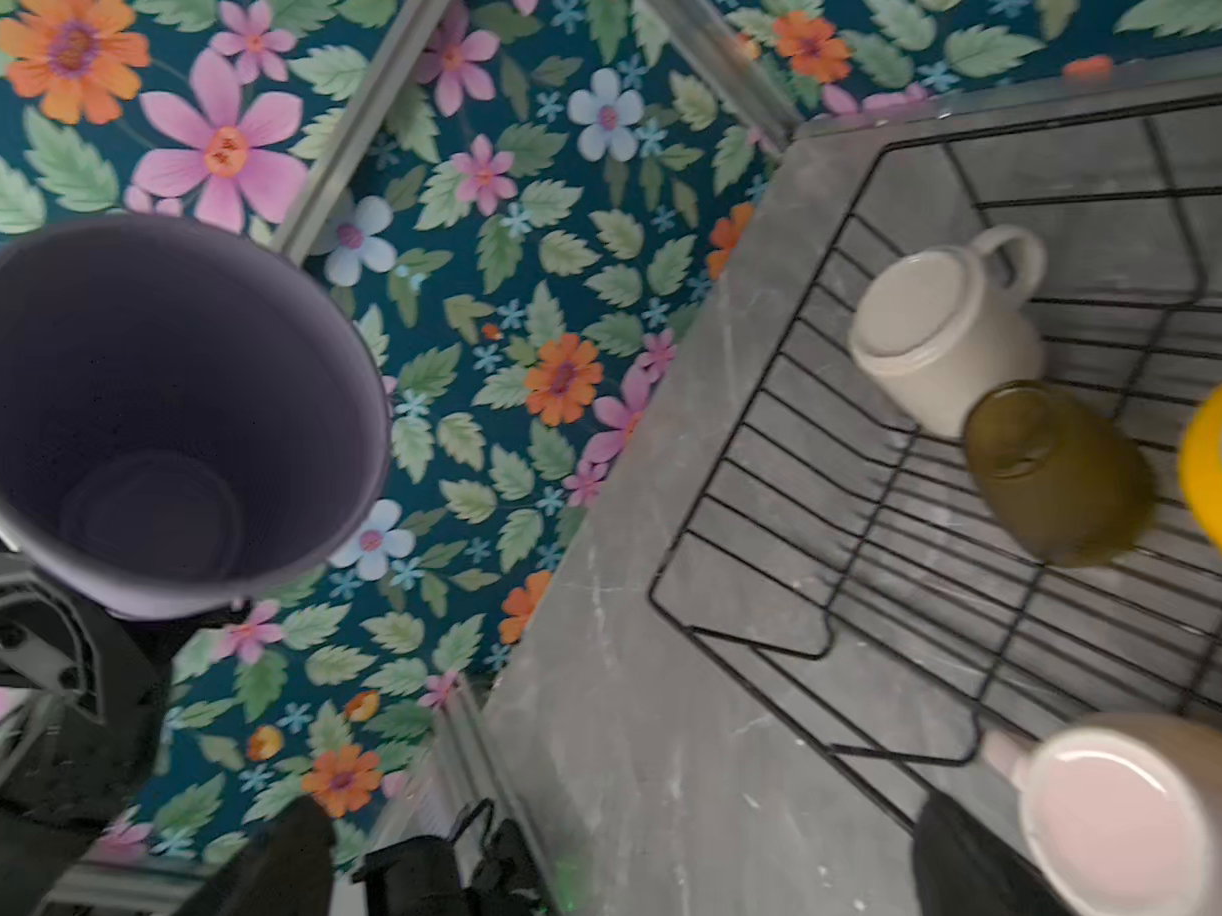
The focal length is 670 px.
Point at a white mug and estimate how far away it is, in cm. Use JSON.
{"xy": [945, 341], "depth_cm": 36.4}
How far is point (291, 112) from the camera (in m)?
0.608
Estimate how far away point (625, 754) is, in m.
0.561
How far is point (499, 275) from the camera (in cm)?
72.1
